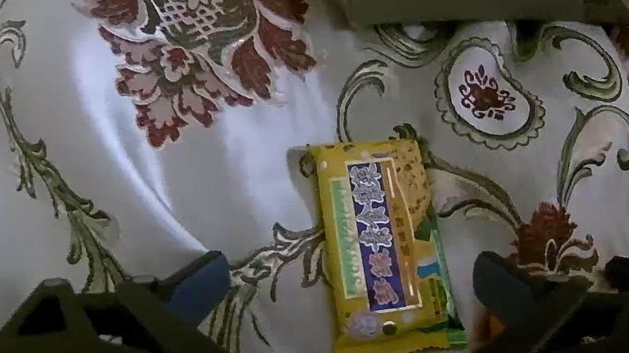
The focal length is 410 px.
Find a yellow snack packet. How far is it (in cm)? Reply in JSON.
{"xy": [387, 268], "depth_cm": 17.5}
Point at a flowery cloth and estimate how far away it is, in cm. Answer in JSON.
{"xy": [125, 71], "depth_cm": 16.9}
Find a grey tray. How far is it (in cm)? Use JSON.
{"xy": [374, 1], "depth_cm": 22.4}
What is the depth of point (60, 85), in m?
0.14
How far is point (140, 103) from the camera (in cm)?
17.1
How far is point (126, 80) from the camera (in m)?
0.17
